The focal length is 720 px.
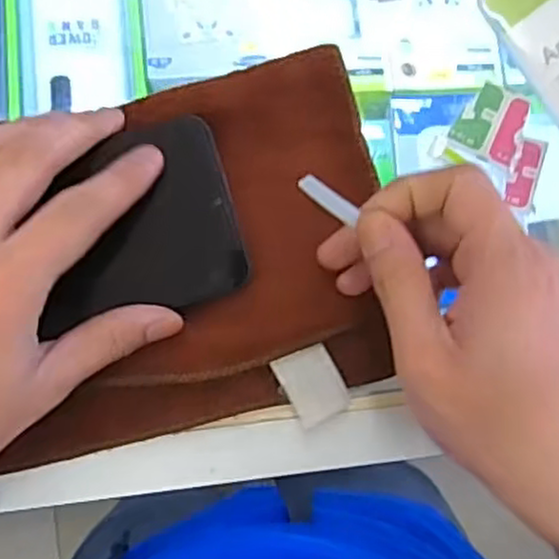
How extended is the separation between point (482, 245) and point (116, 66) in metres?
0.41

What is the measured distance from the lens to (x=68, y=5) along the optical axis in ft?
1.92

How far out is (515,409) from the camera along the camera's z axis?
0.25 m

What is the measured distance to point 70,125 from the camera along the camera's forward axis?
0.970 ft

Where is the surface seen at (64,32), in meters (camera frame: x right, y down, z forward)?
(-0.162, -0.188, 0.578)

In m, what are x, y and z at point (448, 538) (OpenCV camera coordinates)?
(0.128, 0.197, 0.531)

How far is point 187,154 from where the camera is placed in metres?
0.31

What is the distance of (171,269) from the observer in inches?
12.32

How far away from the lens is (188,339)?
31.5 cm

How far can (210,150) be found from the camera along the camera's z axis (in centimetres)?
31.2

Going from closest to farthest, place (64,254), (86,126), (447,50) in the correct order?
1. (64,254)
2. (86,126)
3. (447,50)

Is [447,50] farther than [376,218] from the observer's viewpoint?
Yes

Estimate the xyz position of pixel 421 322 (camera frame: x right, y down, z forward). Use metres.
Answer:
(0.053, 0.016, 0.262)

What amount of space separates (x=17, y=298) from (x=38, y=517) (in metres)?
0.79

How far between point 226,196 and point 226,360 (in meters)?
0.07

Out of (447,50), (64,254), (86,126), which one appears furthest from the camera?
(447,50)

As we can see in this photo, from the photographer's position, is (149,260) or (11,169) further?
(149,260)

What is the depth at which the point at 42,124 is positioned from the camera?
0.29 m

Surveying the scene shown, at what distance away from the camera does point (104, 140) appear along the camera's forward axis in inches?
11.92

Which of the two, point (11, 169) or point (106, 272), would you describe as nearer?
point (11, 169)

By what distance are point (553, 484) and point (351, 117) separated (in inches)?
6.82

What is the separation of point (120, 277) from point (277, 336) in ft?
0.23

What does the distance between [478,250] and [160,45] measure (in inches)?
15.78
